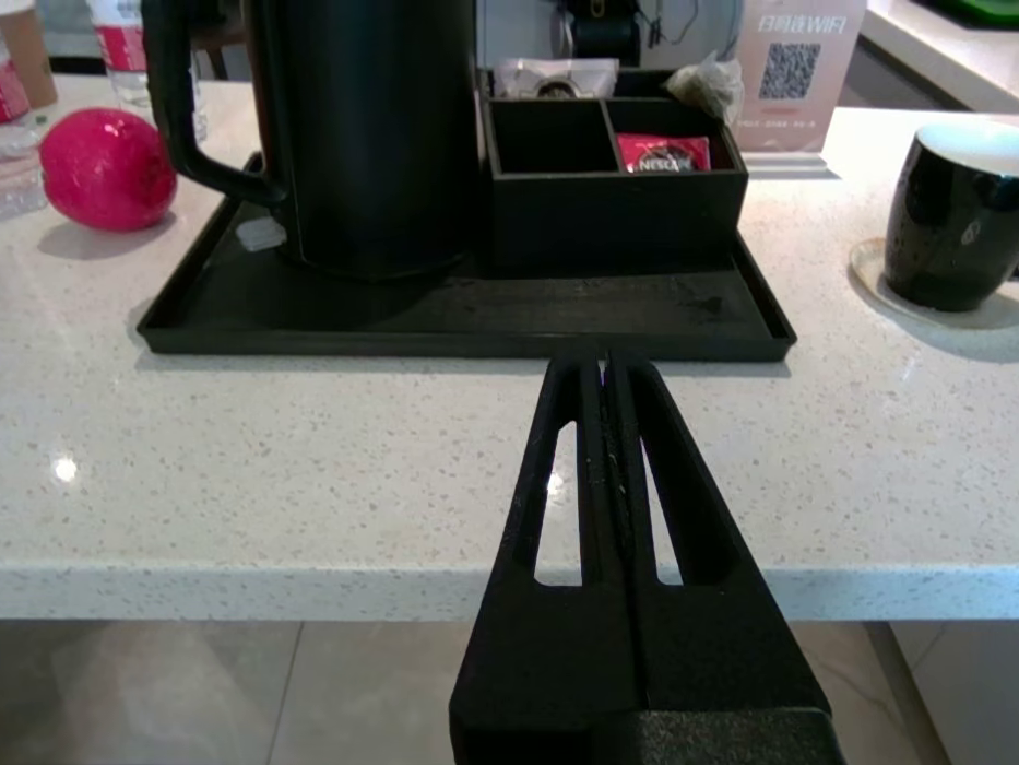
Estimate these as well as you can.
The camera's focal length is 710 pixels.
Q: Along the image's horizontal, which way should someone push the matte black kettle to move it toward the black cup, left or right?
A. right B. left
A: A
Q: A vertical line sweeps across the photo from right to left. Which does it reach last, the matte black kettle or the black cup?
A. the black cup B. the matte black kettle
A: B
